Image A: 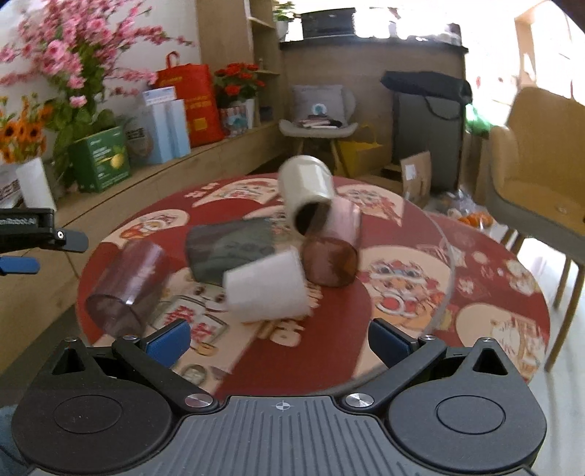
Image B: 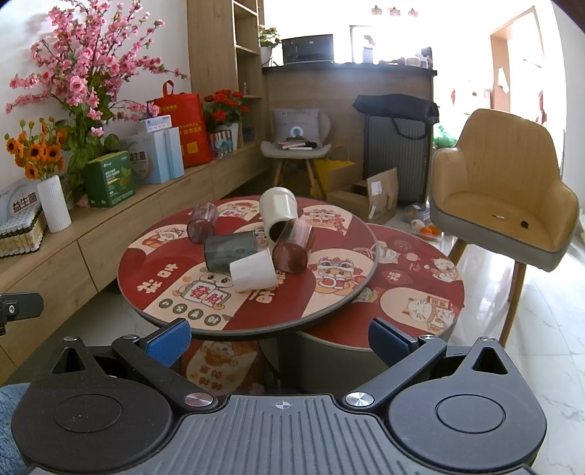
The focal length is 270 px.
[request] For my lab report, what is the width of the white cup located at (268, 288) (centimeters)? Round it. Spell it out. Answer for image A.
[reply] seven centimetres
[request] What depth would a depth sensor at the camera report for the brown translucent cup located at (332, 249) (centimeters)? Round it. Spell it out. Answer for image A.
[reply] twenty-five centimetres
